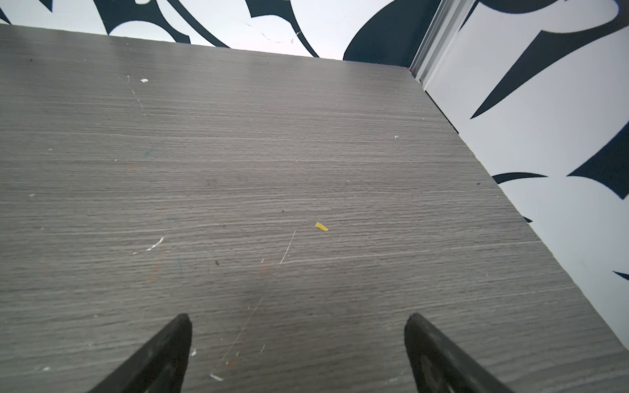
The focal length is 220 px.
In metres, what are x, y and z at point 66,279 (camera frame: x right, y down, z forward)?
(-0.143, 0.046, 0.134)

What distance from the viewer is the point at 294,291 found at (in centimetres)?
14.9

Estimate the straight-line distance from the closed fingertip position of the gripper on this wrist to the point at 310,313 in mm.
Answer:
52

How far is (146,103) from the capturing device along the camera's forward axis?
24.3cm

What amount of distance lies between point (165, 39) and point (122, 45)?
2.64 inches

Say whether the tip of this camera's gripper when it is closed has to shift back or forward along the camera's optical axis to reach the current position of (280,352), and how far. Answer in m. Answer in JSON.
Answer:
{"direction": "forward", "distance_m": 0.034}

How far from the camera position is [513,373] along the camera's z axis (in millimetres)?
138

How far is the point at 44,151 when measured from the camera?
7.37 inches

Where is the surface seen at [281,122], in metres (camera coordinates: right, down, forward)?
(-0.022, -0.084, 0.259)

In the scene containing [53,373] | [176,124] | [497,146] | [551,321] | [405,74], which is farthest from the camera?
[405,74]

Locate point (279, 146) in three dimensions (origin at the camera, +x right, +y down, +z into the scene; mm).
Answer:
(-22, -52, 233)

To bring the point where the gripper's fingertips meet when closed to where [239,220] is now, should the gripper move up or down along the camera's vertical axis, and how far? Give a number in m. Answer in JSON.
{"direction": "up", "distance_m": 0.035}

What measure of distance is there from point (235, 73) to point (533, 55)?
37.9 centimetres

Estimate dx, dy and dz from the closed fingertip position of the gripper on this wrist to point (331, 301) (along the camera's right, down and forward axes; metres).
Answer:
(0.022, 0.014, 0.054)

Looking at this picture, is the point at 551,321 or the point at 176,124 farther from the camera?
the point at 176,124

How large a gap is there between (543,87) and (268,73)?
0.34 metres

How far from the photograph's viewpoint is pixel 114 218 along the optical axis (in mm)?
161

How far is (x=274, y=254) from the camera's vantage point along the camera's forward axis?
162 mm

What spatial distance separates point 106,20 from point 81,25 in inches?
1.52

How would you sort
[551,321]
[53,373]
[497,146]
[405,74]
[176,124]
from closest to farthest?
[53,373] < [551,321] < [176,124] < [497,146] < [405,74]

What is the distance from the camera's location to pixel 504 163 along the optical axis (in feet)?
1.00

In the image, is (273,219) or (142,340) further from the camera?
(273,219)

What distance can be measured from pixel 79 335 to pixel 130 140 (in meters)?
0.15

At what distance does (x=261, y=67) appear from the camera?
12.96 inches

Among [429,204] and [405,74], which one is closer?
[429,204]

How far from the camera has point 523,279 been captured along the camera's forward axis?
0.18 metres

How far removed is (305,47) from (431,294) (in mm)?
401
